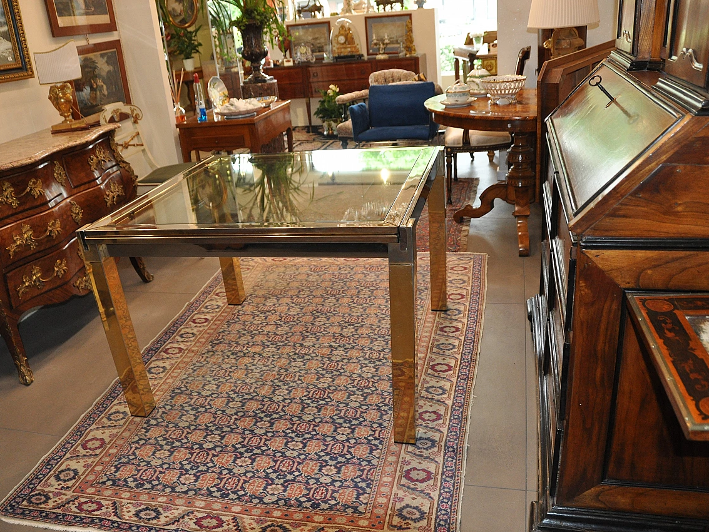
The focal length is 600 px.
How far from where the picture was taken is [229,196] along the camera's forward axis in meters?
2.52

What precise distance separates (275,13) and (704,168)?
199 inches

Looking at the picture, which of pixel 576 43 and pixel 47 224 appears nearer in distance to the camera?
pixel 47 224

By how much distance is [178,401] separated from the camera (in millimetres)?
2598

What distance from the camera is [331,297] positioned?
3.44m

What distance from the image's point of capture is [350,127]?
615cm

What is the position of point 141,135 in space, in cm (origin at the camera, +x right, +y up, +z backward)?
(-167, 102, -462)

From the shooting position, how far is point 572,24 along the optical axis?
144 inches

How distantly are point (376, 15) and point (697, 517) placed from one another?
8.09 metres

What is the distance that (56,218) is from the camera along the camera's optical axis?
119 inches

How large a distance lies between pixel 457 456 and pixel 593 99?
1372 mm

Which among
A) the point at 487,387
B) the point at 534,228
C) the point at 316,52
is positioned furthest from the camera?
the point at 316,52

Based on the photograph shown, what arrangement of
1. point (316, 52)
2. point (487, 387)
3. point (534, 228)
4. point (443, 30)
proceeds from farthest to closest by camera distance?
point (443, 30) > point (316, 52) > point (534, 228) > point (487, 387)

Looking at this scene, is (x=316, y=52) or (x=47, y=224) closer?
(x=47, y=224)

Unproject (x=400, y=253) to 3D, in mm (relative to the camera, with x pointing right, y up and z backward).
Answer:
(148, 40, -1954)

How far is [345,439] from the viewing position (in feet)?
7.45

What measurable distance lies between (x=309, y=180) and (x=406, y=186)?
0.53 metres

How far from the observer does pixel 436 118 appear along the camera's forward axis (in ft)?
12.8

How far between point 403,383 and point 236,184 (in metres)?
1.20

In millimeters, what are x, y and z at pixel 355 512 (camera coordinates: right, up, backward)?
(1, -792, -1920)

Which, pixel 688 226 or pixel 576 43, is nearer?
pixel 688 226

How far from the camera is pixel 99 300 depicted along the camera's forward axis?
227 cm

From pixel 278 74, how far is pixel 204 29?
8.91ft
